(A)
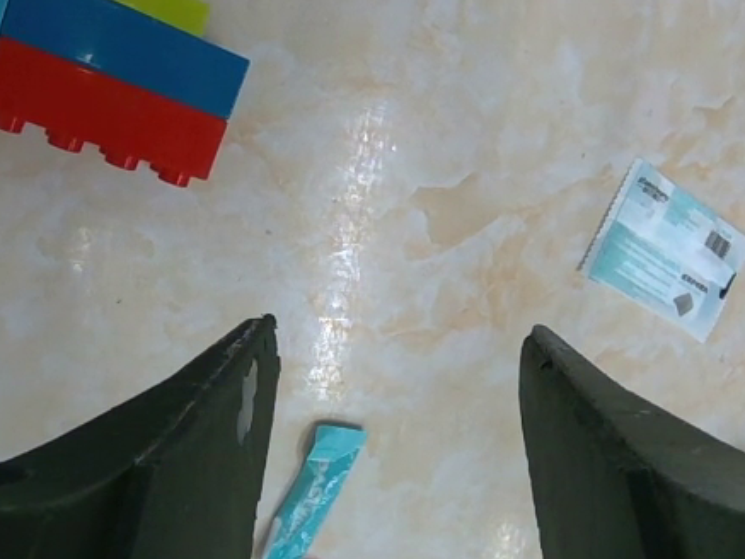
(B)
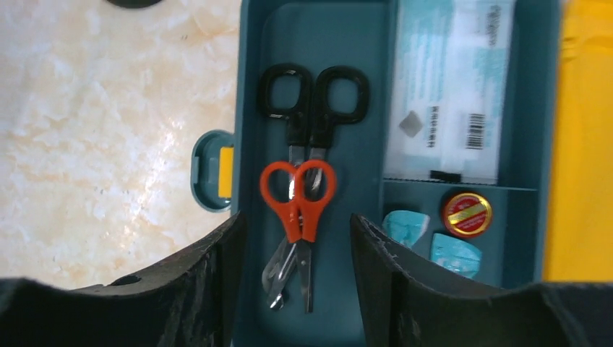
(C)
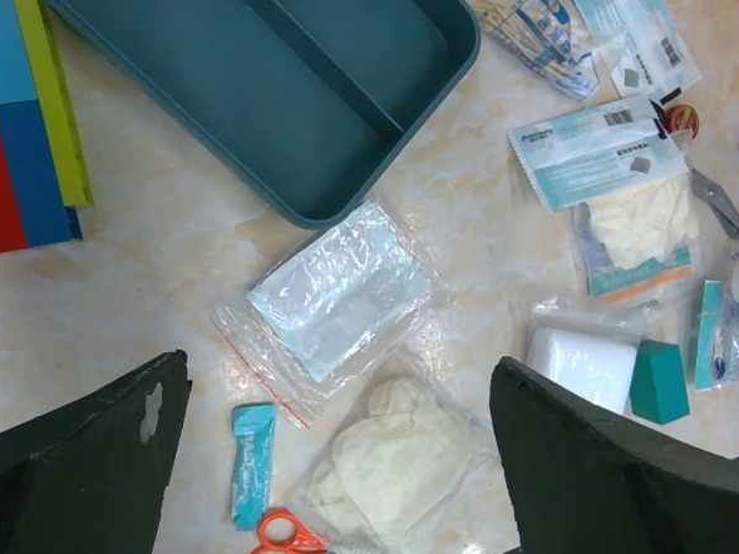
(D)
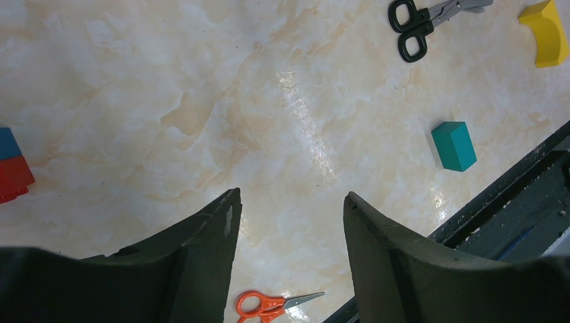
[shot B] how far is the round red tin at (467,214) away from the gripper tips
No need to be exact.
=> 9 cm
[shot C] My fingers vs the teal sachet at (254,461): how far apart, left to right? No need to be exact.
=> Left 5 cm
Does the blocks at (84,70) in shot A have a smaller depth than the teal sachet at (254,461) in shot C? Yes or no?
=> Yes
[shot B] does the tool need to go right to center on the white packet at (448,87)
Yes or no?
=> Yes
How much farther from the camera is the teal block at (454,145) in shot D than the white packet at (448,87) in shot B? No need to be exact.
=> 14 cm
